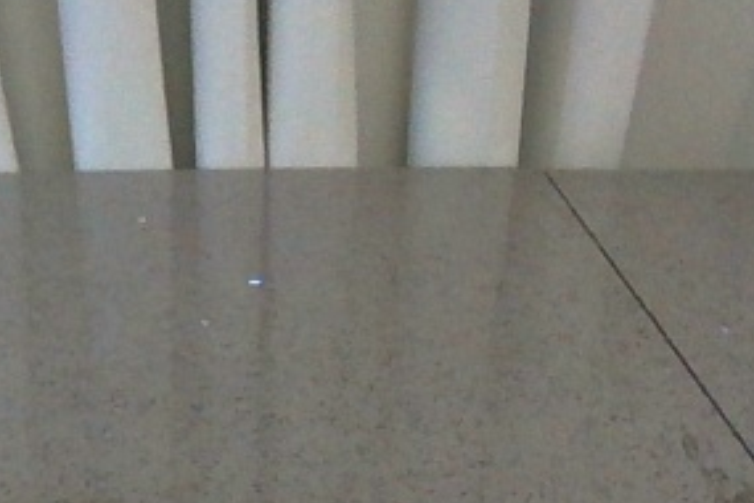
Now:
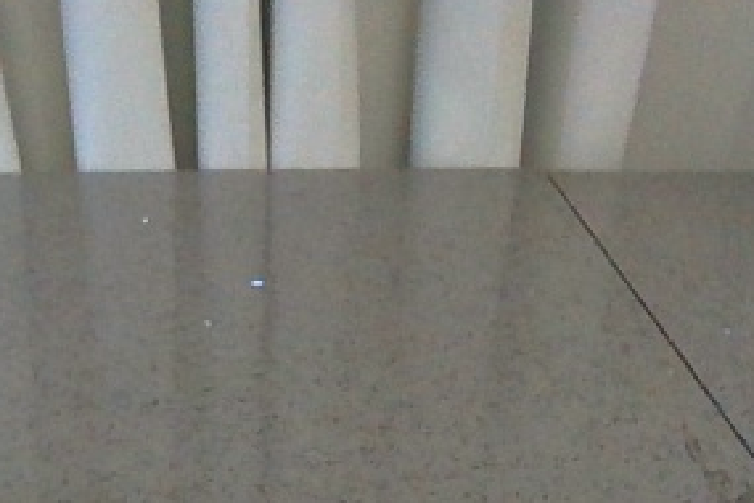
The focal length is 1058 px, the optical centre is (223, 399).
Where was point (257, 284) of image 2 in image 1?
[255, 283]
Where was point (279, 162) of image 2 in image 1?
[277, 161]
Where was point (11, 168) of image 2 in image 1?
[9, 167]
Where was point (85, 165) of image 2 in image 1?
[83, 164]
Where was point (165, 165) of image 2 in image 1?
[162, 164]
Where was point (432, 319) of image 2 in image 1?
[430, 318]
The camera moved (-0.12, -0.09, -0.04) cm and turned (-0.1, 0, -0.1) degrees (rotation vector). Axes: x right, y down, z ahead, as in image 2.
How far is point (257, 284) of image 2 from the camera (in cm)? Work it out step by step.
Same point in image 1: (255, 283)
Lens distortion: small
Corrected for the turn = (255, 283) rotated by (0.1, 0, 0.1) degrees = (255, 281)
Disparity in y = 281 - 284 = -3 px, too small to triangulate
Estimated depth ≈ 54.3 cm
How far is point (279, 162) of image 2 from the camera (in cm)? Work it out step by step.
Same point in image 1: (277, 161)
Lens distortion: small
Corrected for the turn = (277, 161) rotated by (0.1, 0, 0.1) degrees = (277, 159)
Disparity in y = 159 - 162 = -3 px, too small to triangulate
Estimated depth ≈ 69.3 cm
